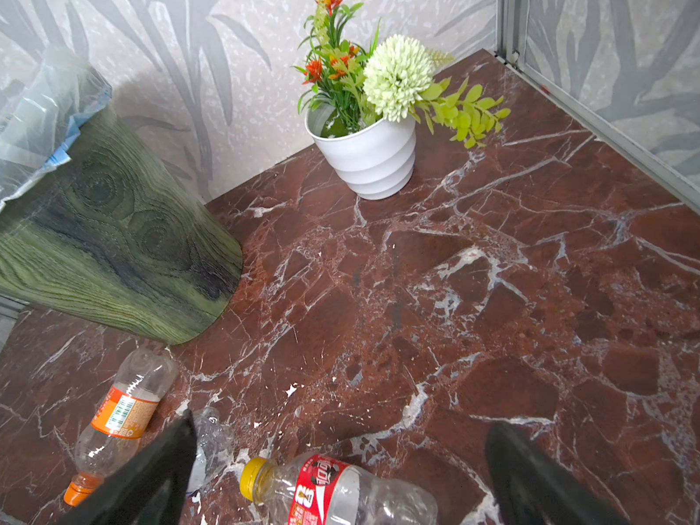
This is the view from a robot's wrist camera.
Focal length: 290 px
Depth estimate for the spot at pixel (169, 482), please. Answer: approx. 77 mm
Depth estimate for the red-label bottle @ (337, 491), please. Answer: approx. 209 mm
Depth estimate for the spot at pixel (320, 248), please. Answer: approx. 406 mm
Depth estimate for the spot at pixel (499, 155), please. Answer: approx. 373 mm
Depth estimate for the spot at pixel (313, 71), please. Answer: approx. 320 mm
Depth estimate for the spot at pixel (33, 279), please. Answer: approx. 255 mm
